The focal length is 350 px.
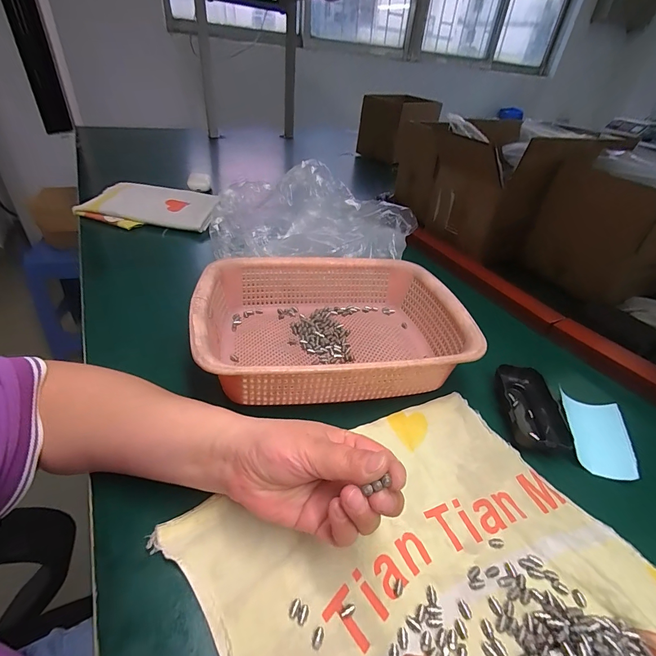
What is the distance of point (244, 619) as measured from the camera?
0.736 ft

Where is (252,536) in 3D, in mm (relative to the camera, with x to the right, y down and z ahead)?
(-56, 155, 261)

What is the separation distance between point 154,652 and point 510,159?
79.9 cm

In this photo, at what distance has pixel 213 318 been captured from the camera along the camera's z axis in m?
0.383

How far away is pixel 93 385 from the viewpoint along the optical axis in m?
0.283

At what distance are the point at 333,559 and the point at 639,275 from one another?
650 millimetres

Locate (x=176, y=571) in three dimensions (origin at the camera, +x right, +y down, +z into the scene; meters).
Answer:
(-0.103, 0.166, 0.240)

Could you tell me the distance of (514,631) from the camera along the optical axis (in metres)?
0.232

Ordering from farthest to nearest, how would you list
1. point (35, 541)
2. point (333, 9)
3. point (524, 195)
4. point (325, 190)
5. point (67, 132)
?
1. point (333, 9)
2. point (67, 132)
3. point (325, 190)
4. point (524, 195)
5. point (35, 541)

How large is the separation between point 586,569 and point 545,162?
1.868ft

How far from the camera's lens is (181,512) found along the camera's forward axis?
27.1 cm

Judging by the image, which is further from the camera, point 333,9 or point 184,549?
point 333,9

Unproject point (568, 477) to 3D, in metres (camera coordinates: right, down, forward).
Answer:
(0.263, 0.163, 0.383)

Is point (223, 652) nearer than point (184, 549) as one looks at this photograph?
Yes

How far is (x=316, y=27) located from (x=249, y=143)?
4.821 feet

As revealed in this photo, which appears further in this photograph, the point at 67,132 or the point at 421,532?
the point at 67,132

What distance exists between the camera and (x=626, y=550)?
0.925 feet

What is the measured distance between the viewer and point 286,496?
23.0 cm

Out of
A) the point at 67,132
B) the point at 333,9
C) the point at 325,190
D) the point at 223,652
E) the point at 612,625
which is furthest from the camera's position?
the point at 333,9

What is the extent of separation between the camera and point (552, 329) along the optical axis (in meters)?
0.501

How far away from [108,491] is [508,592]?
309 millimetres

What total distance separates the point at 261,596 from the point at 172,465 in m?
0.105

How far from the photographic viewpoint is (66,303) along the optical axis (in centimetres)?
152.0
